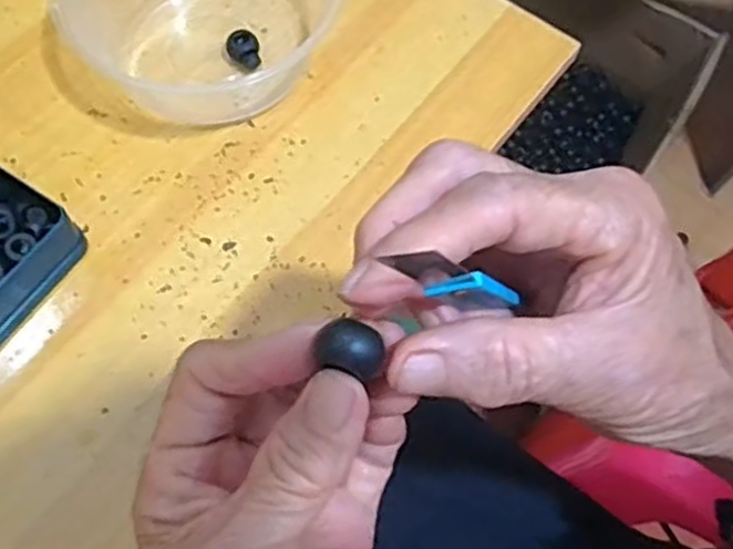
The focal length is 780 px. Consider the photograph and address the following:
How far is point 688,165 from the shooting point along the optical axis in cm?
100.2

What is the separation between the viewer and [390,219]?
218 millimetres

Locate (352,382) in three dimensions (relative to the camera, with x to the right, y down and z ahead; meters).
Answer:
(-0.004, 0.028, 0.204)

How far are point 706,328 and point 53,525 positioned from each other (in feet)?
0.90

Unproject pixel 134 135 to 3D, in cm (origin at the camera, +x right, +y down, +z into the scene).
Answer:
(-12.3, -7.4, 41.5)

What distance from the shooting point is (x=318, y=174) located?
16.20 inches

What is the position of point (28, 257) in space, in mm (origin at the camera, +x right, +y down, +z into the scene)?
(-155, -8, 359)

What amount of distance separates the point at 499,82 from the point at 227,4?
0.16 m

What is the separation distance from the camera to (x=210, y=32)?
445 mm

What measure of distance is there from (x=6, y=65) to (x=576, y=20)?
0.68m

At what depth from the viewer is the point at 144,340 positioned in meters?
0.37

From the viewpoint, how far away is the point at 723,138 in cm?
101.1

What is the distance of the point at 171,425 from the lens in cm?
22.8

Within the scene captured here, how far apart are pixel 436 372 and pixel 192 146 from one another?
255mm

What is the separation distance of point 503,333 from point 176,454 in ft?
0.33

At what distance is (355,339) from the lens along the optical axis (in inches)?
7.96

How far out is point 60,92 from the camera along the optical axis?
16.73 inches

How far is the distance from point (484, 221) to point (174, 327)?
0.21 m
